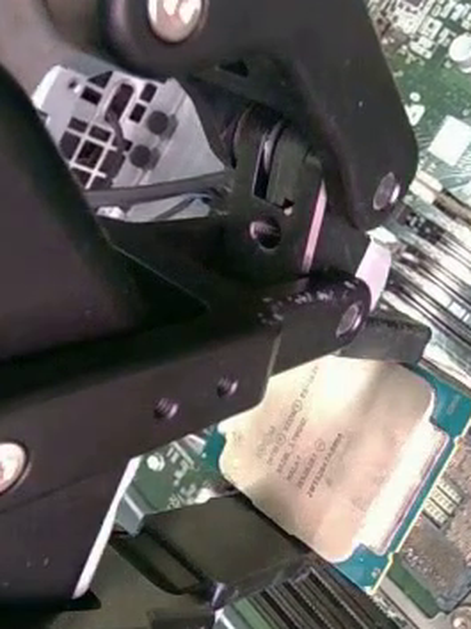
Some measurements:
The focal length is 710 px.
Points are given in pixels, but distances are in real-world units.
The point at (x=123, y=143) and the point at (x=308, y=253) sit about 24.2 centimeters from each other.
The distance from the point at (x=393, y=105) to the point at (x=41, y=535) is 7.2 centimeters.
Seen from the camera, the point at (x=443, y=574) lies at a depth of 21.6 centimeters.
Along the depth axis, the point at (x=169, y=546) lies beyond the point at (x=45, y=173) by 6.3 centimeters.
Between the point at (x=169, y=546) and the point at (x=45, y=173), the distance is 8.3 centimeters.
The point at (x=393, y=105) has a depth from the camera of 9.8 centimeters.
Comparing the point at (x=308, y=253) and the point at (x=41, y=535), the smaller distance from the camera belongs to the point at (x=41, y=535).
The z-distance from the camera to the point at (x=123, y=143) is 33.1 centimeters.
